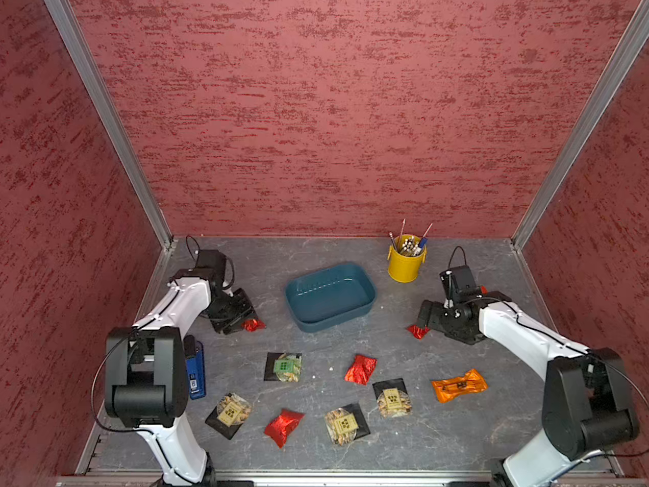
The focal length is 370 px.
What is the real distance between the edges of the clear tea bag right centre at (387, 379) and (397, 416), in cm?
8.8
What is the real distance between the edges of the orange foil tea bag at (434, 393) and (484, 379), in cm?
13.4
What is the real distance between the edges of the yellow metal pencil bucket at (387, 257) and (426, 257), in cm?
11.1
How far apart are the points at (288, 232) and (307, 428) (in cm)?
64.7
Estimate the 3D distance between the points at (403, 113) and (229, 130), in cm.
45.0
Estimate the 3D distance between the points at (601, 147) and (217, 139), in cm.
97.6
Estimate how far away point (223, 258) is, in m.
0.826
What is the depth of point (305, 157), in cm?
102.5
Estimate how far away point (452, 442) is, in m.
0.839
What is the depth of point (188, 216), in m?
1.206
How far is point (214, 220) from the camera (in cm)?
121.9
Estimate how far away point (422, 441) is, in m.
0.835
